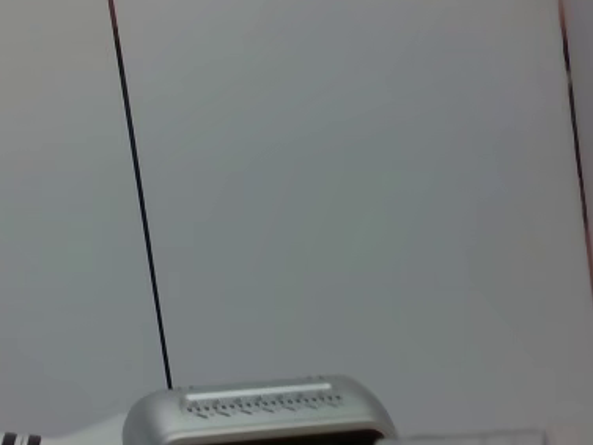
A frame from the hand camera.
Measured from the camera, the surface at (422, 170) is 86cm away.
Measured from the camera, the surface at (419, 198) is 86cm away.
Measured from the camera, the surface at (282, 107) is 84cm away.
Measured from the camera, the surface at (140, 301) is 82cm away.
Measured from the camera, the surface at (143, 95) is 82cm away.
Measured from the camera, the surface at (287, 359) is 85cm away.
